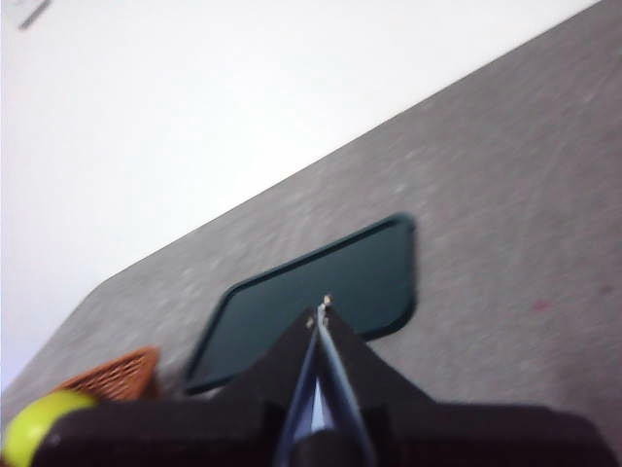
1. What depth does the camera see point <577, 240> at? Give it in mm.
Approximately 301 millimeters.
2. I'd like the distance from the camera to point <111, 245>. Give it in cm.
I'd say 102.4 centimeters.
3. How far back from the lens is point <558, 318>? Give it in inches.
It's roughly 10.4 inches from the lens.
